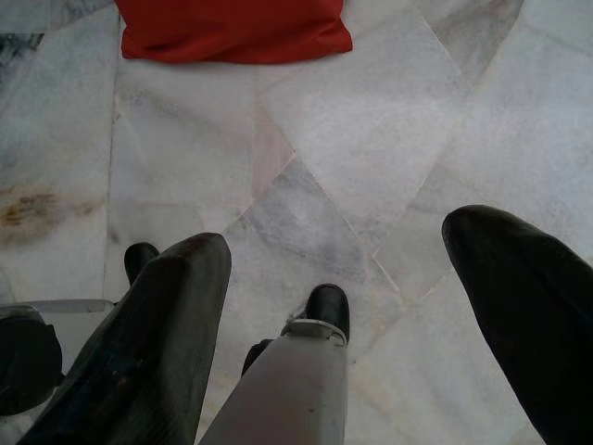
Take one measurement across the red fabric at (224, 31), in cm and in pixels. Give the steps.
Actual size: about 36.1 cm
Edges: (124, 31), (346, 31)
Size in the image = 346 - 124 = 222 px
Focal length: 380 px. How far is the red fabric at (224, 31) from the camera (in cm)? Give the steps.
Depth = focal length * actual size / size in the image = 380 * 36.1 / 222 = 61.8 cm
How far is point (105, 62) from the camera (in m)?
0.685
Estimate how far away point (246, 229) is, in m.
0.649
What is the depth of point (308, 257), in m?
0.632
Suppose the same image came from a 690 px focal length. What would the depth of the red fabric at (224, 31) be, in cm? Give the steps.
Depth = focal length * actual size / size in the image = 690 * 36.1 / 222 = 112.2 cm
